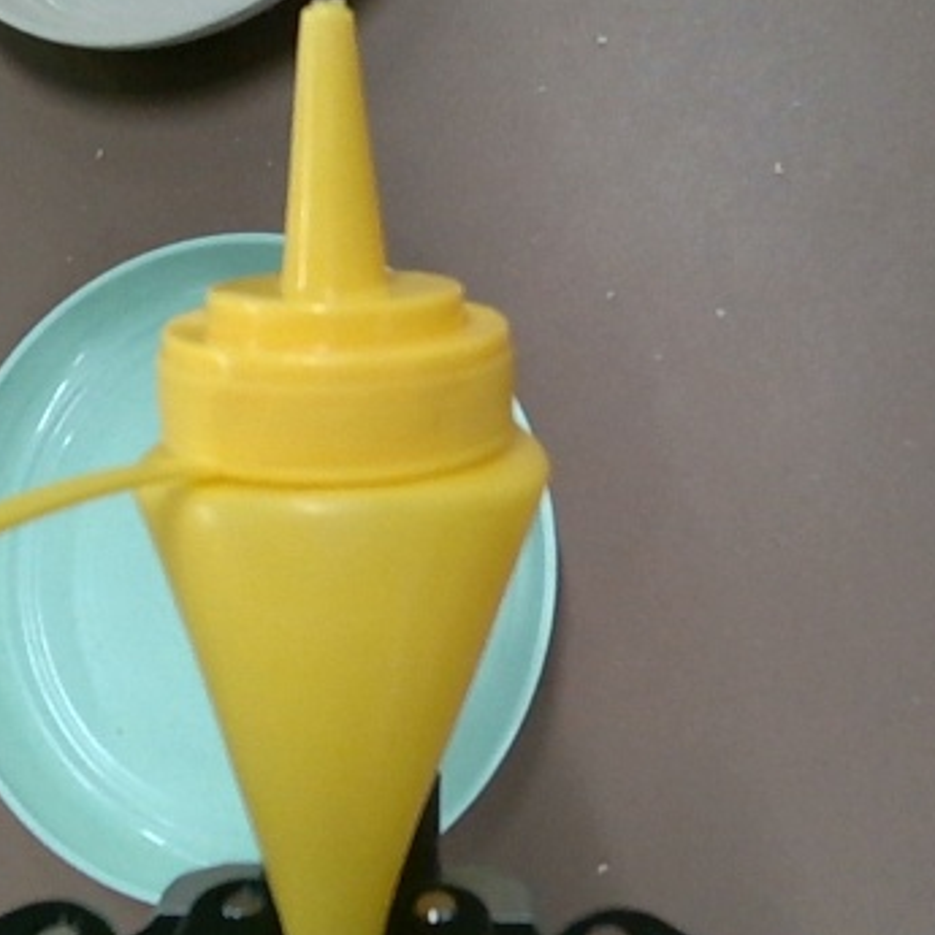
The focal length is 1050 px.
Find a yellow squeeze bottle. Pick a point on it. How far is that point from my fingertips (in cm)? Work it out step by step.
Where the fingertips would meet: pixel (371, 831), depth ≈ 16.4 cm
Yellow squeeze bottle: pixel (340, 540), depth ≈ 10.4 cm
Ahead = object depth − fingertip depth = 10.4 − 16.4 = -6.0 cm
Right of the fingertips ≈ 0.1 cm
Down from the fingertips ≈ -5.1 cm
Straight-line distance = √(ahead² + right² + down²) = √((-6.0)² + 0.1² + (-5.1)²) = 7.9 cm
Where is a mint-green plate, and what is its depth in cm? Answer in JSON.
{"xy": [69, 668], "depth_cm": 33.4}
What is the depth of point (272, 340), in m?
0.105
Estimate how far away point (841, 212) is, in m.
0.303
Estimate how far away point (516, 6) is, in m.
0.336
